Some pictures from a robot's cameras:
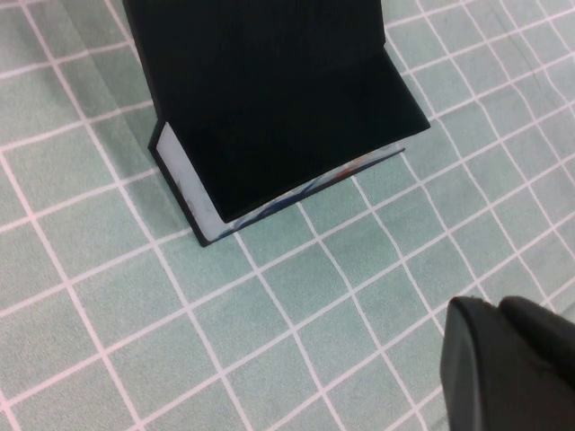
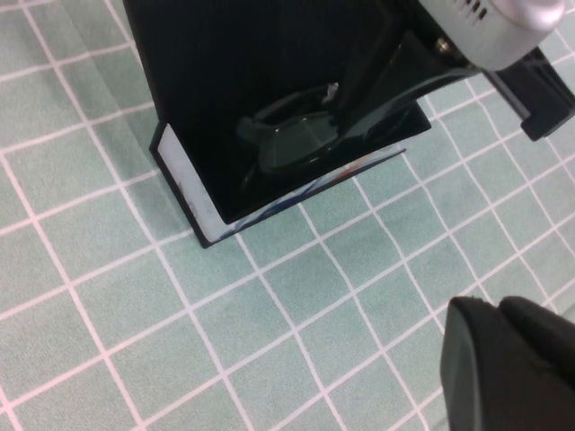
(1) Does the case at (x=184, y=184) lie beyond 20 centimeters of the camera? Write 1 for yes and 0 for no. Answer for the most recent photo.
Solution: 1
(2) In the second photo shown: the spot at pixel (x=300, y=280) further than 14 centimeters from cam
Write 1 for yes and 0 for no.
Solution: 1
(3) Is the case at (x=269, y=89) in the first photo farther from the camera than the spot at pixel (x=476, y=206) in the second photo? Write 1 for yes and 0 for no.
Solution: 0
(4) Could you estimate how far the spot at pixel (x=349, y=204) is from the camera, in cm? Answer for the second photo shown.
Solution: 34.9 centimeters.
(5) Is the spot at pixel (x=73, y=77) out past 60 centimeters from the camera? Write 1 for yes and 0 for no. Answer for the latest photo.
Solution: 0
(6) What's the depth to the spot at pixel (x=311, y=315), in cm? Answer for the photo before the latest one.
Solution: 31.5 centimeters.
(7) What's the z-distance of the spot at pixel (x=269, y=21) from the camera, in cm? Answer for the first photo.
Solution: 29.2 centimeters.
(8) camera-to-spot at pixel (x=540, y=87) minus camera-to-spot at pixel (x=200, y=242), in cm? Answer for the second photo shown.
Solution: -9.0 centimeters.
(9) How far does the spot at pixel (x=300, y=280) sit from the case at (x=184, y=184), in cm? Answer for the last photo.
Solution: 8.8 centimeters.
